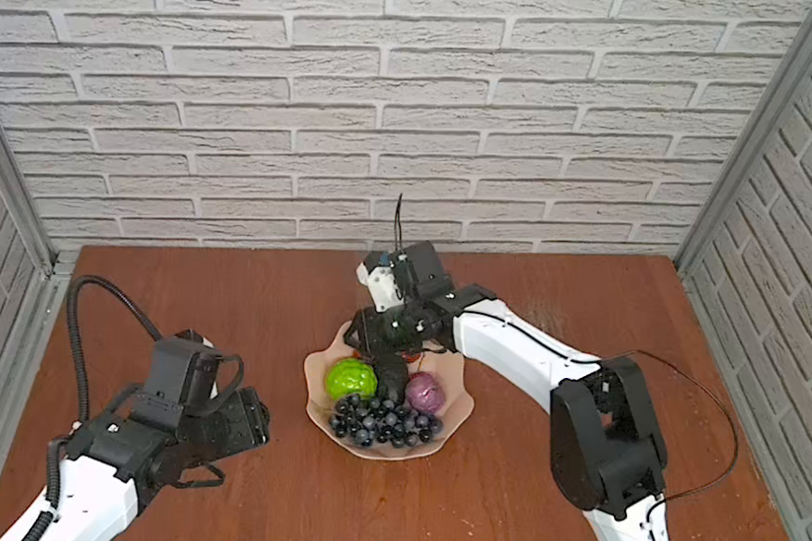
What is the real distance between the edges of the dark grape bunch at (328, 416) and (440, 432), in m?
0.162
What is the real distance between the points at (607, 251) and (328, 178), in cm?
55.8
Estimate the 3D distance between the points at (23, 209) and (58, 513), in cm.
81.5
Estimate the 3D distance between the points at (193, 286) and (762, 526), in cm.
95.7
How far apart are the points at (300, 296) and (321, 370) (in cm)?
21.0
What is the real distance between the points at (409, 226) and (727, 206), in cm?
54.4
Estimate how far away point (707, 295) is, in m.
1.239
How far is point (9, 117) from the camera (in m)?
1.055
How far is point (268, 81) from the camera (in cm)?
101.8
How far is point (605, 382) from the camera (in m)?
0.653
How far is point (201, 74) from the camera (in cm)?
100.9
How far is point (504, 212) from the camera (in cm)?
121.7
